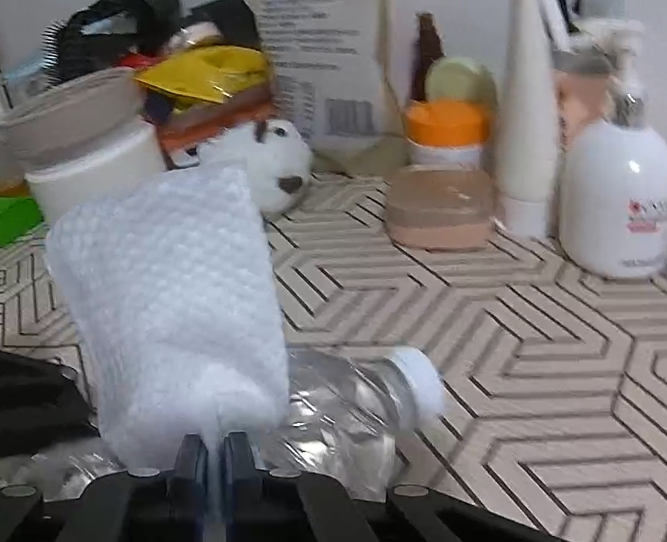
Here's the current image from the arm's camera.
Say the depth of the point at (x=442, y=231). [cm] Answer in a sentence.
The point at (x=442, y=231) sits 36.3 cm from the camera.
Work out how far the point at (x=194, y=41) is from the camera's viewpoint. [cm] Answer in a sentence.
The point at (x=194, y=41) is at a depth of 51.2 cm.
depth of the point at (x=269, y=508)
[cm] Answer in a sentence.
The camera is separated from the point at (x=269, y=508) by 9.2 cm.
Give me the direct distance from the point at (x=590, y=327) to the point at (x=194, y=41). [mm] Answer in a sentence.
The 3D distance between the point at (x=590, y=327) and the point at (x=194, y=41) comes to 429 mm.
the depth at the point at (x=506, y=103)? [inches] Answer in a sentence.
The estimated depth of the point at (x=506, y=103) from the camera is 13.5 in.
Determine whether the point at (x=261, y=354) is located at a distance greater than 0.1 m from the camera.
Yes.
